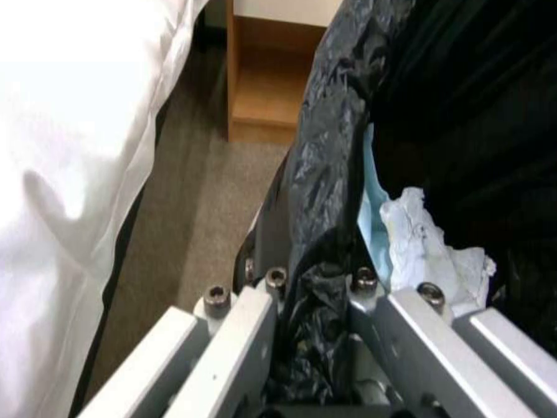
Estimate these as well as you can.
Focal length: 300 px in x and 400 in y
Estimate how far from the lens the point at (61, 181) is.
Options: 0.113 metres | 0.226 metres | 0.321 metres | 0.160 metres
0.160 metres
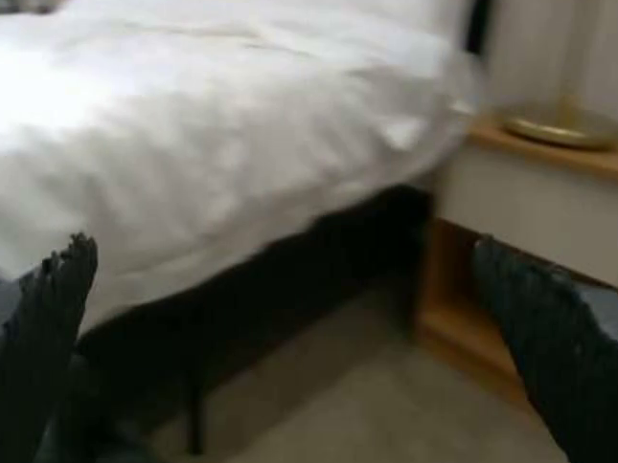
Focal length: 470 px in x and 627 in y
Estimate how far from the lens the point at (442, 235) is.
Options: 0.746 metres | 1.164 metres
1.164 metres
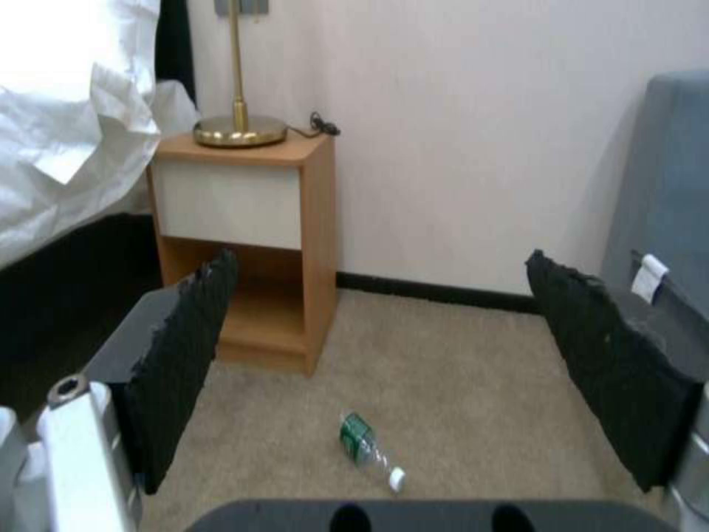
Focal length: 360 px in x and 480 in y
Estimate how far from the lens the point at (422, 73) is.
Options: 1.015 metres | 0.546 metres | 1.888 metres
1.015 metres
